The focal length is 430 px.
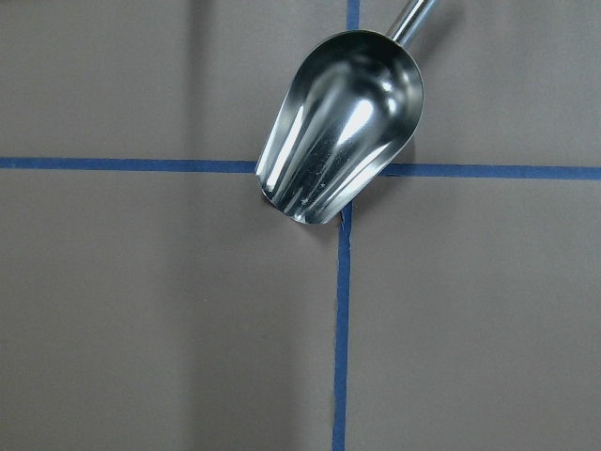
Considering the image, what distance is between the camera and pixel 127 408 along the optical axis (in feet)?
1.178

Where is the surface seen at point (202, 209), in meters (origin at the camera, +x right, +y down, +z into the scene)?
(-0.083, -0.013, 0.361)

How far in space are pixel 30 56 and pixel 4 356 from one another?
10.28 inches

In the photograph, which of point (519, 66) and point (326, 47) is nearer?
point (326, 47)

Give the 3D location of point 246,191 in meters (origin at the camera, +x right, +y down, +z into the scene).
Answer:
(-0.046, -0.027, 0.359)

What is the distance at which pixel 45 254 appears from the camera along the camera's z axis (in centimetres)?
37.1

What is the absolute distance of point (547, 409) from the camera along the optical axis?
332 mm

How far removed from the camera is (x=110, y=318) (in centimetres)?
36.4

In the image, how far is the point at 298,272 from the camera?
0.352 metres

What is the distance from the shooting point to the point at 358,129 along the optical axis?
0.329 meters

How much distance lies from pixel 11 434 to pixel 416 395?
0.340m

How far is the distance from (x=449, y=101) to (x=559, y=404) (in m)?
0.249

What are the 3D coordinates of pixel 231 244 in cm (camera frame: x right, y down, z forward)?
(-5.8, 1.7, 35.8)

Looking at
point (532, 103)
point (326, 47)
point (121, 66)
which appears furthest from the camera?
point (121, 66)

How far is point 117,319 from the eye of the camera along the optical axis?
363 mm

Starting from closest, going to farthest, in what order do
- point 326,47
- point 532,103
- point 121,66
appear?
point 326,47, point 532,103, point 121,66

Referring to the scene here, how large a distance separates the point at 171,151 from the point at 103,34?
0.121m

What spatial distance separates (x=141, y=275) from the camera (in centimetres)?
36.3

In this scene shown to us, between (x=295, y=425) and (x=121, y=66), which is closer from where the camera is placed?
(x=295, y=425)

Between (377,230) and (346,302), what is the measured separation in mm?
63

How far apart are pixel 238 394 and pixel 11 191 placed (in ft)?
0.860

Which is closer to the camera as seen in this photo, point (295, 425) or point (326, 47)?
point (326, 47)

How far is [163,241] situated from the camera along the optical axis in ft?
1.191
